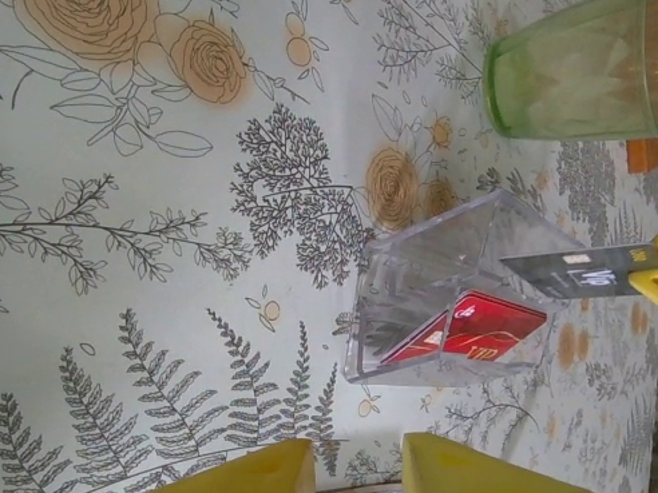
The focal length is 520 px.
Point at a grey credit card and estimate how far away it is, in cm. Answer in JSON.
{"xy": [595, 270], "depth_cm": 21.5}
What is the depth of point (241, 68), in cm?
18.5
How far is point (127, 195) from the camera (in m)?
0.156
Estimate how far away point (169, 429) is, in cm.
16.8
